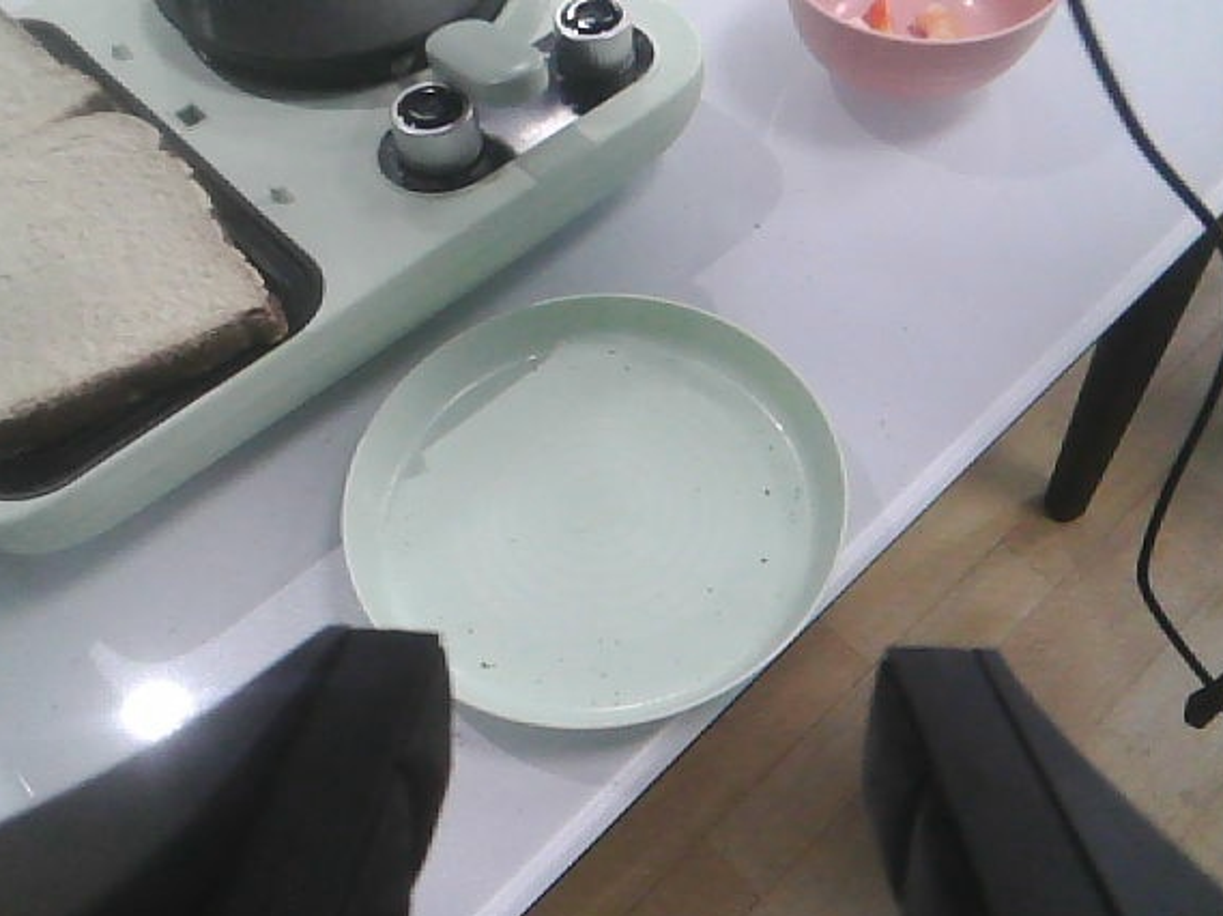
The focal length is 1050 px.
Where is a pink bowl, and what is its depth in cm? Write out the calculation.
Location: (888, 63)
Endpoints: (809, 48), (1028, 48)
Size in pixels = 1028 - 809 = 219 px
Real size ~ 9.9 cm
Distance from the camera = focal length * real size / size in pixels = 1050 * 9.9 / 219 = 47.5 cm
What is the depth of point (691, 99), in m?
0.465
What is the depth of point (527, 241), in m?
0.441
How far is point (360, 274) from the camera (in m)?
0.396
